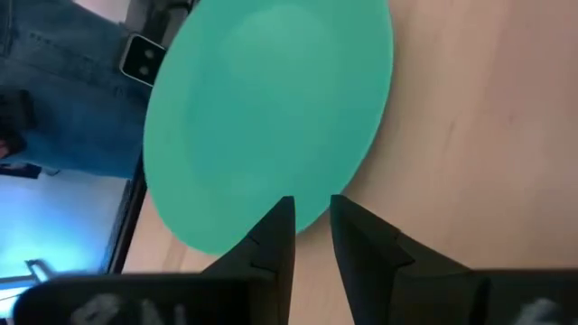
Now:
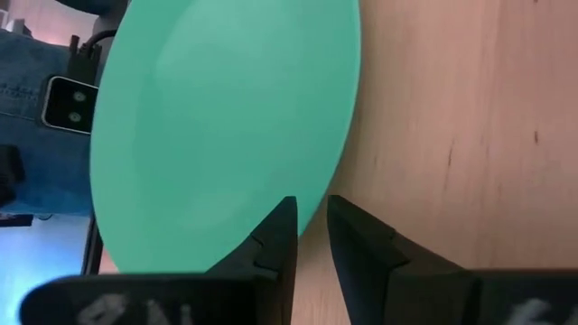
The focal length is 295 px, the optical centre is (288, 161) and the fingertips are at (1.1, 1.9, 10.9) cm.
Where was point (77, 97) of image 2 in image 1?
[147, 54]
